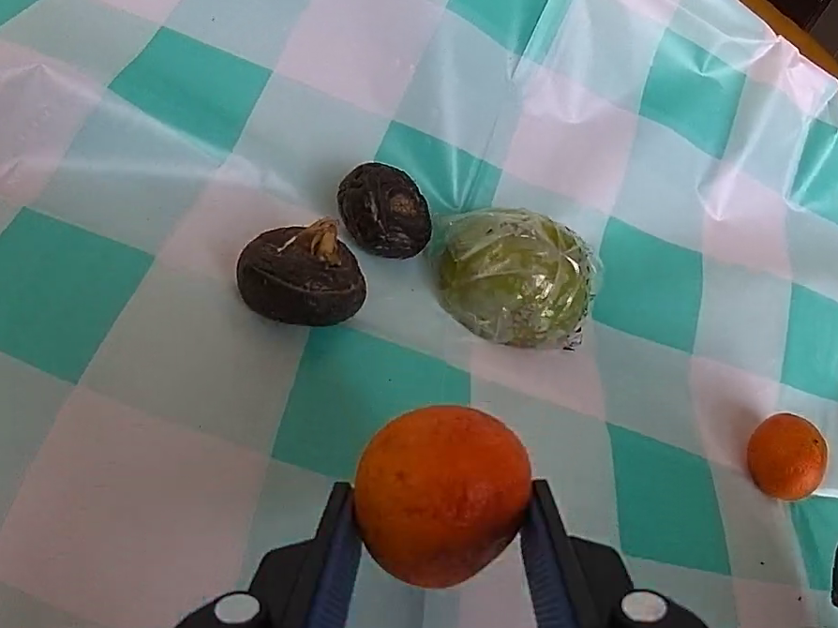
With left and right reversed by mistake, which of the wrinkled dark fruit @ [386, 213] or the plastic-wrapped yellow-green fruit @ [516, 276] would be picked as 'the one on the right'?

the wrinkled dark fruit

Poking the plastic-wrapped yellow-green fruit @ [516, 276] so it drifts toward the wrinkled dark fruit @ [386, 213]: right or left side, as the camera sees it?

right

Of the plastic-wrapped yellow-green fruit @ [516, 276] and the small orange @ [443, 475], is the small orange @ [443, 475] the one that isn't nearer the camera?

no

